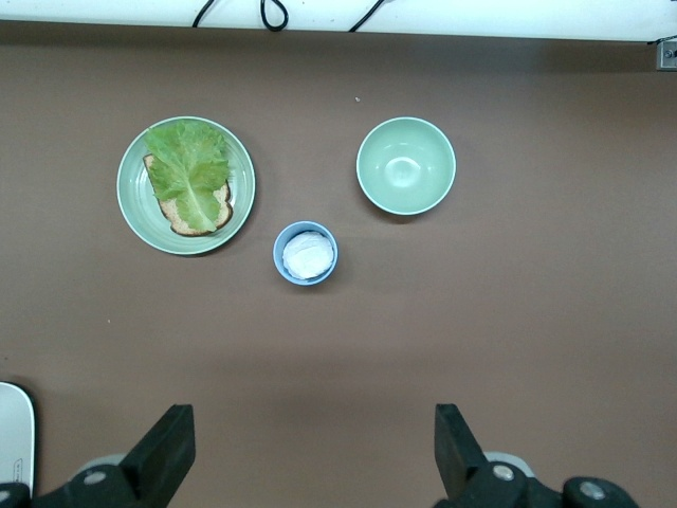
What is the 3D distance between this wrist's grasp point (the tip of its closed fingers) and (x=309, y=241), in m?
0.41

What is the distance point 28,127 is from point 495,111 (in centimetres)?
70.7

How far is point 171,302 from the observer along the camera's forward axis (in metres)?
0.61

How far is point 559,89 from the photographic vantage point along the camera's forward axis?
61.7 cm

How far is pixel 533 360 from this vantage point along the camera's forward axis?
60.6 cm

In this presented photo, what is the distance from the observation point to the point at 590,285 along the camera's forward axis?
1.998 feet

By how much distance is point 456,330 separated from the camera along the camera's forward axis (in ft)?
1.99

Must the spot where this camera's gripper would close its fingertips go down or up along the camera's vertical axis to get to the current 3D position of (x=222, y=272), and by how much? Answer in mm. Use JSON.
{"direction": "up", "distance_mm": 42}

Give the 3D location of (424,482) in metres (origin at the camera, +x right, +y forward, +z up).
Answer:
(0.122, 0.601, -0.330)

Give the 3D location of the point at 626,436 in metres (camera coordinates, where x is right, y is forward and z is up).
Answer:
(0.423, 0.603, -0.264)

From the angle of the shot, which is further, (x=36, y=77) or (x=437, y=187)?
(x=36, y=77)

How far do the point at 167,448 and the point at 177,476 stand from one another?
15 mm

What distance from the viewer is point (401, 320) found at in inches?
23.92

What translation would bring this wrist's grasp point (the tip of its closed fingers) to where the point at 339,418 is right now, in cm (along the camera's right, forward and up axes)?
(0.6, 43.9, -17.4)

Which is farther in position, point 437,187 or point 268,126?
point 268,126

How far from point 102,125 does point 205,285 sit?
28.9cm

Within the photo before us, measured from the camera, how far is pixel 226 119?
616 millimetres

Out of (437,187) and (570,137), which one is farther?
(570,137)

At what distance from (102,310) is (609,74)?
33.26 inches

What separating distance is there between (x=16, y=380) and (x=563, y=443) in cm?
81.8

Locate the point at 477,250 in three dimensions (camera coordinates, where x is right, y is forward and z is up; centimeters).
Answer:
(20.2, 61.0, 1.2)

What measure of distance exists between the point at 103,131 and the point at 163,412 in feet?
1.41

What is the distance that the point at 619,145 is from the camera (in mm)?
615

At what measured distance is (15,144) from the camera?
0.61 m

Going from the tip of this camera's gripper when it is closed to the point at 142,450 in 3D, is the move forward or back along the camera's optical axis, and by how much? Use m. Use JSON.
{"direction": "back", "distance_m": 0.047}
